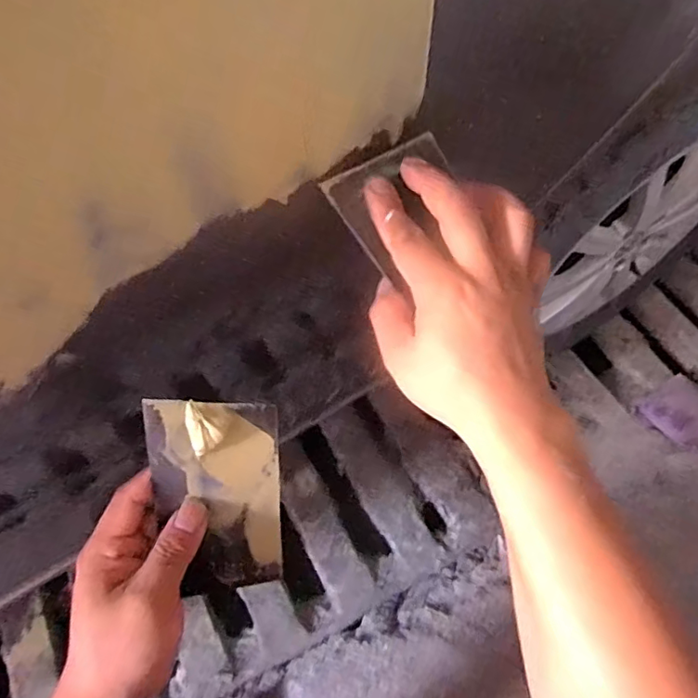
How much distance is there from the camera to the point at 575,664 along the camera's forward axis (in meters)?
0.281

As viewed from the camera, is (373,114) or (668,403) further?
(668,403)

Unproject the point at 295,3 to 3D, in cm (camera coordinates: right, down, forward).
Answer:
(-2.1, -13.9, 22.9)

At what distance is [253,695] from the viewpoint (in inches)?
31.47

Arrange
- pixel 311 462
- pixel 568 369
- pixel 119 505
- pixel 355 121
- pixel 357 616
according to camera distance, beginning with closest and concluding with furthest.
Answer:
pixel 355 121 → pixel 119 505 → pixel 357 616 → pixel 311 462 → pixel 568 369

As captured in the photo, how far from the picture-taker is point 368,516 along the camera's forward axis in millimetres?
944

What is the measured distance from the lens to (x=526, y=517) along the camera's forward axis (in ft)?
0.959

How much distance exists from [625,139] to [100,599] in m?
0.655

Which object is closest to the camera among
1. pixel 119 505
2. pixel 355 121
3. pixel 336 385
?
pixel 355 121

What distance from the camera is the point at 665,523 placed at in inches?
35.62

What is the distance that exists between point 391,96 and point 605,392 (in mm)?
923

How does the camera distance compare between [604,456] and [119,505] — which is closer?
[119,505]

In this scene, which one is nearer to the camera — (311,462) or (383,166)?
(383,166)

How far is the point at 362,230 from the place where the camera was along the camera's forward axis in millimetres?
332

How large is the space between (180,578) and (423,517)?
680mm

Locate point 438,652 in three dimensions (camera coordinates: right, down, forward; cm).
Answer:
(12.4, 42.2, 77.7)

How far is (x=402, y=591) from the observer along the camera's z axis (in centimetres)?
86.4

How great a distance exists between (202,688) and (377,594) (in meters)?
0.281

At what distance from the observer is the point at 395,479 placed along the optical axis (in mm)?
975

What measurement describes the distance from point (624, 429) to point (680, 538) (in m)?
0.200

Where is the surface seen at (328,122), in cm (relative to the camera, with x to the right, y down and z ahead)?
(-1.0, -11.2, 28.0)

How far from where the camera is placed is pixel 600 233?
0.821 meters

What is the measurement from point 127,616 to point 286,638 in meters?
0.620
